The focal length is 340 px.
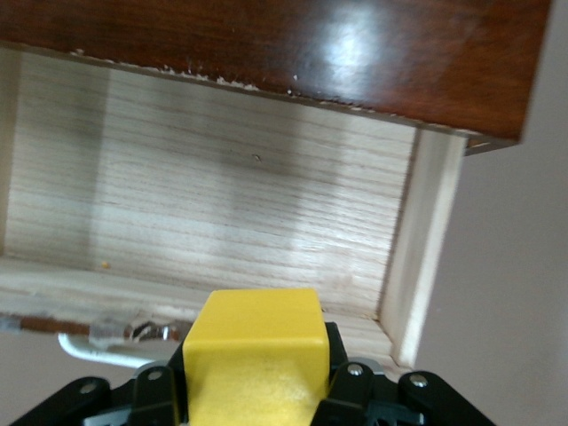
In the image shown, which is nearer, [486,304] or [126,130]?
[126,130]

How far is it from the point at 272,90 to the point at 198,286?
0.538 feet

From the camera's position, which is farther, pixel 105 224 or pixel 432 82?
pixel 105 224

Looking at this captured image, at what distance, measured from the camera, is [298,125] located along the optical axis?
0.839ft

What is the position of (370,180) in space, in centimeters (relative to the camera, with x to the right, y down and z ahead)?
(6.3, -2.5, 25.9)

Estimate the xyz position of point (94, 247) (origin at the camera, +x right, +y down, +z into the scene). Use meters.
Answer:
(-0.147, 0.025, 0.261)

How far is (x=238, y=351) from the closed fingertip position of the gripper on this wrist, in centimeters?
4.9

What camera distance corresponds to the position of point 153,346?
0.800 feet

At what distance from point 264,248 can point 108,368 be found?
0.27 meters

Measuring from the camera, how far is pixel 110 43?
16.4 centimetres

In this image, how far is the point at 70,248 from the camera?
26.2 centimetres

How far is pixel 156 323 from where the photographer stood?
0.23m

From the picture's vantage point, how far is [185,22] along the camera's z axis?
0.16 m

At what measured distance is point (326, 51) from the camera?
166 mm

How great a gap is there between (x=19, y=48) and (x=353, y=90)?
0.17 meters

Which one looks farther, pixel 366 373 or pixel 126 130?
pixel 126 130

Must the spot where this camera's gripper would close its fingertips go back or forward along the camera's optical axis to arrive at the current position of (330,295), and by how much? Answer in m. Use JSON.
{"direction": "forward", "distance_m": 0.103}

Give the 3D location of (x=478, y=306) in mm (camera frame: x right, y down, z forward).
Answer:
(222, 106, 393)

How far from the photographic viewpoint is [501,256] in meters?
0.39

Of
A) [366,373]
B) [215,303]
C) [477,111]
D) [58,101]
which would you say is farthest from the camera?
[58,101]

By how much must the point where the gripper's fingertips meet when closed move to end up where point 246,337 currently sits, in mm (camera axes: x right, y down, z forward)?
(-3, -16, -43)

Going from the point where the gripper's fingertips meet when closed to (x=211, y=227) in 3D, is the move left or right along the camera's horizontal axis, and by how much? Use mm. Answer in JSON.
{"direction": "left", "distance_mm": 46}

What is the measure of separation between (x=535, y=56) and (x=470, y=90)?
0.03 metres

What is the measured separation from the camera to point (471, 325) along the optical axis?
394mm

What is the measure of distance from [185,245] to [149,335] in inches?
2.73

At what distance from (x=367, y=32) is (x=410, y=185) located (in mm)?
126

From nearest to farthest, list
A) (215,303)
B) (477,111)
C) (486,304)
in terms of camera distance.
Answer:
(215,303)
(477,111)
(486,304)
